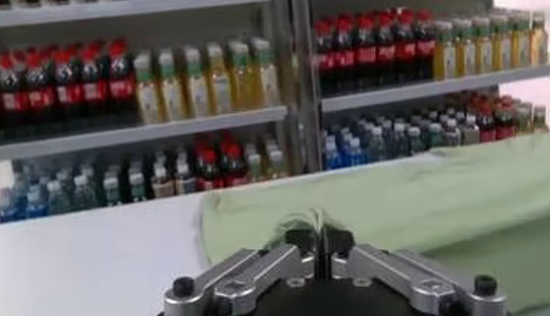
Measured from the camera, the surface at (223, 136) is 1.59m away.
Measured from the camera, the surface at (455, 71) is 1.52m away.
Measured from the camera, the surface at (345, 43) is 1.43m away.
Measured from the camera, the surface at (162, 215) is 0.54m away.
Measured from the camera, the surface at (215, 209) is 0.53m away.
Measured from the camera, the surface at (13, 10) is 1.21m away.
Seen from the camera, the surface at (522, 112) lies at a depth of 1.58m.
